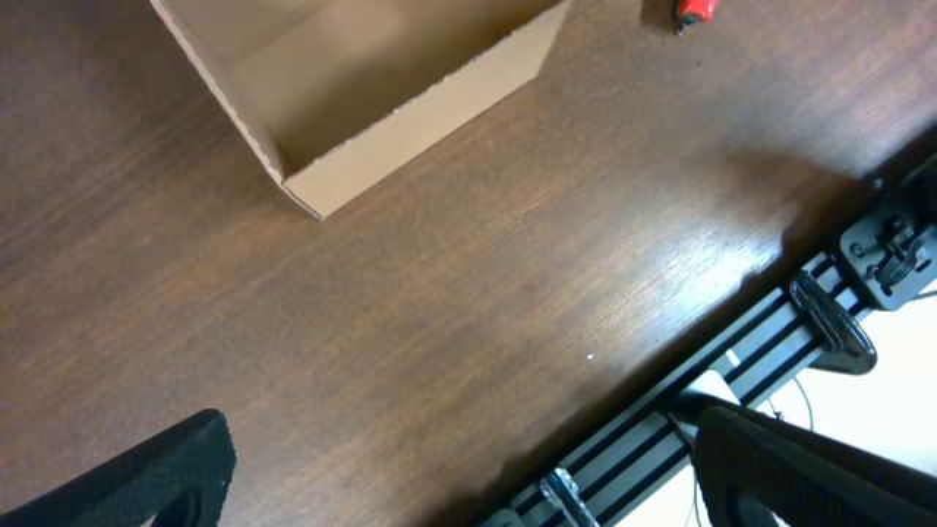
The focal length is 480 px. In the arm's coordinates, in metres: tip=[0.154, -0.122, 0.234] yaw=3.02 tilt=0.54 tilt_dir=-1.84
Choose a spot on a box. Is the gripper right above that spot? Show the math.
Box: at (349, 79)
Spot straight below the gripper: (439, 336)
Error right in the image ≈ -0.068 m
Error up in the image ≈ 0.186 m
Image right, in the arm's axes = (cos(yaw), sin(yaw)) = (cos(3.02), sin(3.02)) = (-0.993, 0.121)
Image up, in the arm's axes = (-sin(yaw), cos(yaw)) = (-0.121, -0.993)
Move = error right × image right + error up × image up = -0.068 × (-0.993, 0.121) + 0.186 × (-0.121, -0.993) = (0.045, -0.193) m
Goal = tip + move = (0.154, -0.122) + (0.045, -0.193) = (0.199, -0.315) m
Length of the move = √(0.045² + (-0.193)²) = 0.198 m
Lined up (within 0.02 m)? 0.198 ≥ 0.02, so no
